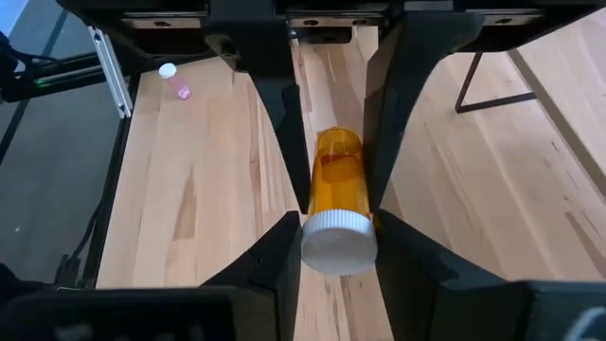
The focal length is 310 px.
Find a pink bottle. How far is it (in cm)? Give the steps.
Location: (167, 71)
Opposite edges: (162, 65), (189, 95)
Size in the image = sqrt((189 - 162)^2 + (95 - 65)^2) = 40 px
Real size ≈ 6.3 cm
Distance = focal length * real size / size in the image = 310 * 6.3 / 40 = 48.8 cm
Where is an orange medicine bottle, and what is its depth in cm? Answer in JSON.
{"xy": [339, 241], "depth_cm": 9.2}
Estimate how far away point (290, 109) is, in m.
0.120
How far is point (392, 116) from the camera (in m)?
0.119
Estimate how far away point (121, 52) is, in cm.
54.0
